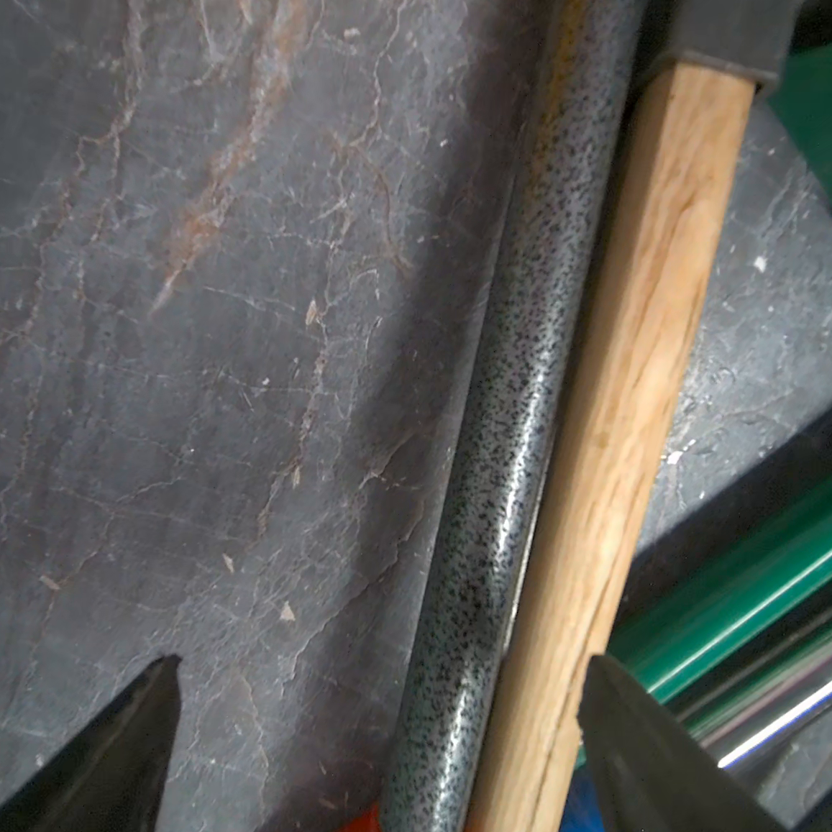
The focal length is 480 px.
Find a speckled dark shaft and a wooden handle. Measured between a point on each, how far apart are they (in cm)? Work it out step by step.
Speckled dark shaft: pixel (586, 70), depth ~ 11.8 cm
Wooden handle: pixel (697, 103), depth ~ 11.9 cm
Offset across the image ~ 2.9 cm
Depth offset = 11.9 - 11.8 = 0.1 cm
Total distance = sqrt(offset across the image**2 + depth offset**2) = sqrt(2.9**2 + 0.1**2) = 2.9 cm
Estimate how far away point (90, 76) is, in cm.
13.1
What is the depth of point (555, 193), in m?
0.119
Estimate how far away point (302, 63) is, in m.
0.136
